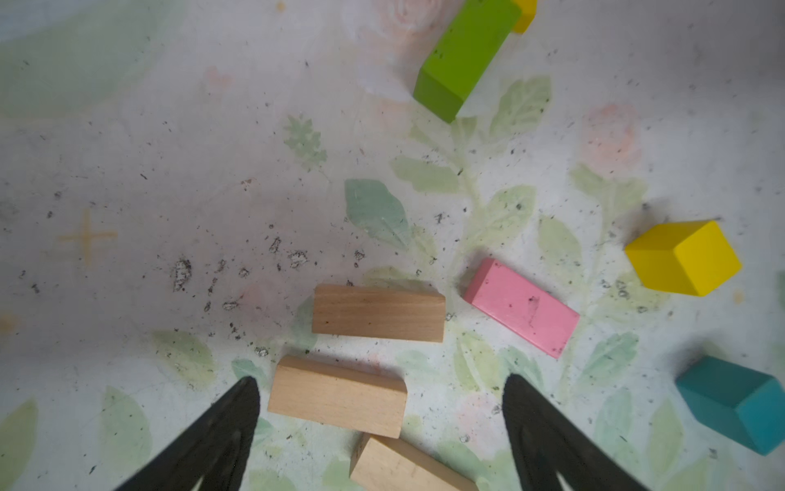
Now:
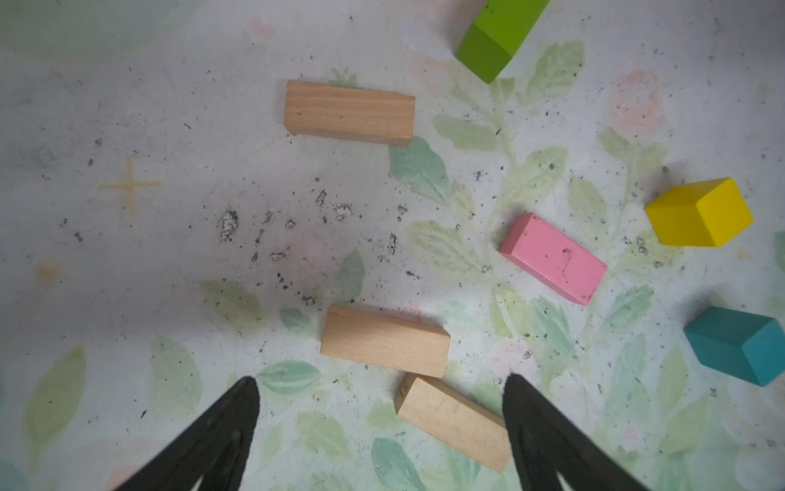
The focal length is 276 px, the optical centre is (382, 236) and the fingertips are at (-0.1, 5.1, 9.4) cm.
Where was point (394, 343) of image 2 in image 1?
[346, 400]
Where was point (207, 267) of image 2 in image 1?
[159, 317]
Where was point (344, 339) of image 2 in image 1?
[293, 395]
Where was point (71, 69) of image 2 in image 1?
[36, 125]
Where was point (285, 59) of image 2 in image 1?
[240, 107]
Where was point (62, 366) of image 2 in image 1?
[14, 419]
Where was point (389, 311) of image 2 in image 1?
[346, 362]
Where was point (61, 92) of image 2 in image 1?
[25, 147]
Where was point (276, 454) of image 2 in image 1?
out of view
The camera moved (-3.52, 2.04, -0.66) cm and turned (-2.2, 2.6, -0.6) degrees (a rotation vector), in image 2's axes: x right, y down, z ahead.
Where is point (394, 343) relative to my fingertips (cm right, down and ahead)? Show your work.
Same point in image 1: (346, 400)
Lens distortion: small
Without the rotation = (346, 400) rotated by (2.2, -2.6, 0.6) degrees = (332, 387)
Disparity in x = 332 - 394 = -62 px
Pixels from centre = 332 - 382 = -50 px
Depth = (focal length × move right - pixels from centre × move ahead) / disparity = (276 × (-3.52) - (-50) × (-0.66)) / (-62) = (-971.52 - 33) / (-62) = -1004.52 / (-62) = 16.2 cm
Right of the camera ≈ 0.7 cm
Down from the camera ≈ 5.8 cm
From the fingertips = (right, down, depth) - fingertips = (0.7, 5.8, 16.2) - (-0.1, 5.1, 9.4) = (0.8, 0.7, 6.8) cm
If I closed now, would that point be between the fingertips? no
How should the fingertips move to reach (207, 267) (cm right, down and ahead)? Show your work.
Same point in image 1: (159, 317)
Lens distortion: small
Without the rotation = (159, 317) rotated by (2.2, -2.6, 0.6) degrees = (139, 306)
Disparity in x = 139 - 207 = -68 px
Pixels from centre = 139 - 382 = -243 px
Depth = (focal length × move right - pixels from centre × move ahead) / disparity = (276 × (-3.52) - (-243) × (-0.66)) / (-68) = (-971.52 - 160.38) / (-68) = -1131.9 / (-68) = 16.6 cm
Right of the camera ≈ -10.5 cm
Down from the camera ≈ 1.7 cm
From the fingertips = (right, down, depth) - fingertips = (-10.5, 1.7, 16.6) - (-0.1, 5.1, 9.4) = (-10.4, -3.4, 7.2) cm
If I closed now, would that point be between the fingertips? no
